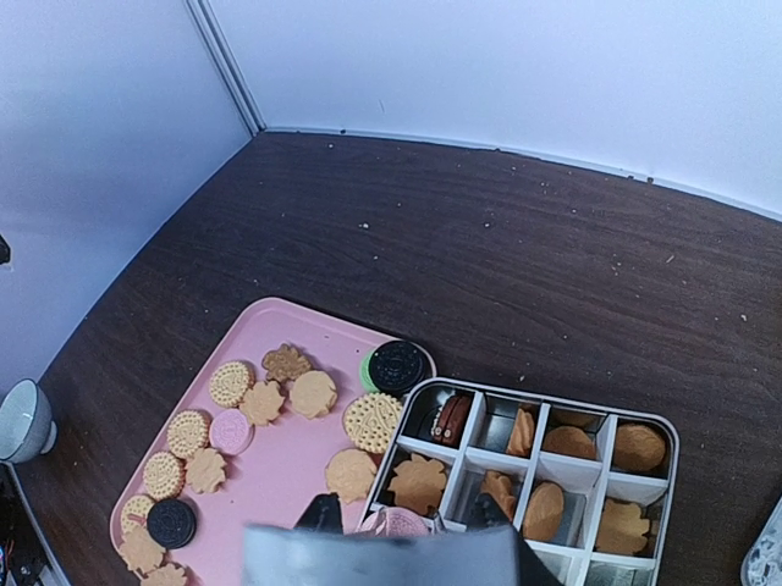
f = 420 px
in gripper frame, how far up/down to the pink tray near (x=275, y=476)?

Down 0.174 m.

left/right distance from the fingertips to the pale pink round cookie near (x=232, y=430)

Left 0.148 m.

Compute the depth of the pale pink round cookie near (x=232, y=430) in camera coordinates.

About 0.334 m.

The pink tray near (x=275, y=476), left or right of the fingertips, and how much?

Left 0.101 m.

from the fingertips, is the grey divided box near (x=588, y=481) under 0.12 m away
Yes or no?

No.

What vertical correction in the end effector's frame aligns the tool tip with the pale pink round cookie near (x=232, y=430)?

Down 0.161 m.

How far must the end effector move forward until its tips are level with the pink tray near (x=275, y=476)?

About 0.155 m.

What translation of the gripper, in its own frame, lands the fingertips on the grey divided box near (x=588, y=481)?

Right 0.119 m; down 0.115 m; forward 0.095 m.

